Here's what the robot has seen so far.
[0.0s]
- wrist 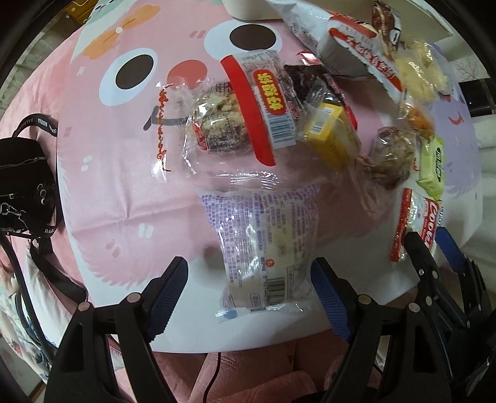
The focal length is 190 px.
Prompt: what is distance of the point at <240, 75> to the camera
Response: 4 inches.

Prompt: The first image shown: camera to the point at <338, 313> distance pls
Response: 3 inches.

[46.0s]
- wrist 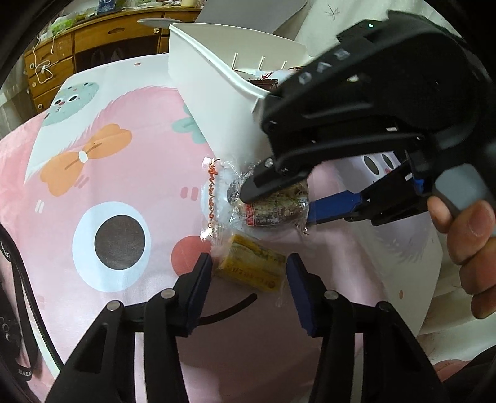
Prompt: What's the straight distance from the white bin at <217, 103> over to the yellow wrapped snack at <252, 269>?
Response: 5 inches.

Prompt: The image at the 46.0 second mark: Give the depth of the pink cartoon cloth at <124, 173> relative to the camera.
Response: 5 inches.

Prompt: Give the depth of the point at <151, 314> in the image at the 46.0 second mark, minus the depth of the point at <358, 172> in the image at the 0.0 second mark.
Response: -2 inches.

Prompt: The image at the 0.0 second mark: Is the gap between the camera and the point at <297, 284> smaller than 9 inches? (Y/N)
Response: Y.

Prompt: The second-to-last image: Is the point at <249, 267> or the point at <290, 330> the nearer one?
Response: The point at <249, 267>.

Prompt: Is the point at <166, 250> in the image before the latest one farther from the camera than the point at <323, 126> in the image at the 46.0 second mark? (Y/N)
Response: Y.

